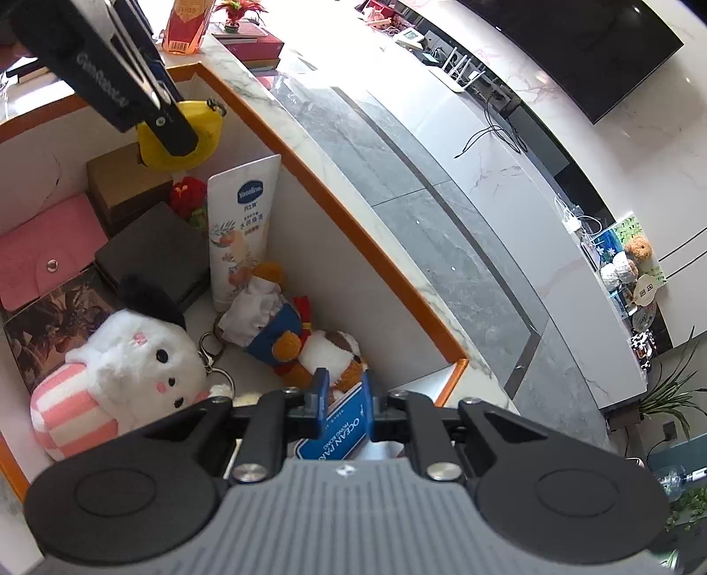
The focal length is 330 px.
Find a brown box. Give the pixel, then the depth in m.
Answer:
(126, 186), 0.195 m

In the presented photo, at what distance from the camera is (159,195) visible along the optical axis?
21.8 centimetres

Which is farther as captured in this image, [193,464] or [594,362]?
[594,362]

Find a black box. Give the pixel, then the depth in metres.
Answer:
[150, 257], 0.199 metres

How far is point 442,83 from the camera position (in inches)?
47.76

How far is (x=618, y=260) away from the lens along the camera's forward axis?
1.118 m

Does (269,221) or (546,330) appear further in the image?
(546,330)

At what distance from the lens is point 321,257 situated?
215 millimetres

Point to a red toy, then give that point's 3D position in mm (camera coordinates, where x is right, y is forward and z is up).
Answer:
[188,199], at (-119, 219, 73)

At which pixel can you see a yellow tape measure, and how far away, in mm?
(208,132), 170 mm

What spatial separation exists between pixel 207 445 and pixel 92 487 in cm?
3.0

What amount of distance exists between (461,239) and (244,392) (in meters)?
1.162

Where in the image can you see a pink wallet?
(44, 252)

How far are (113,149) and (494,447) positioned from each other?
0.302 m

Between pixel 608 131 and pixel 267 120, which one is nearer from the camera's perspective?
pixel 267 120

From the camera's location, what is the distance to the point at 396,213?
1.097m

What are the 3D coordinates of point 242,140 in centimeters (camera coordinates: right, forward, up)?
(-7.4, 20.5, 11.0)

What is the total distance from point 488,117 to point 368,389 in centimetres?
156.1

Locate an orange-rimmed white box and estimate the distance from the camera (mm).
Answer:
(363, 239), 188 mm

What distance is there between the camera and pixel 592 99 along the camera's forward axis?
0.908 meters

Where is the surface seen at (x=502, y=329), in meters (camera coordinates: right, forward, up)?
(0.562, 1.112, -0.112)

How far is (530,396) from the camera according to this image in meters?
1.039

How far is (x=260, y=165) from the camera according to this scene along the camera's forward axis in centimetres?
18.2
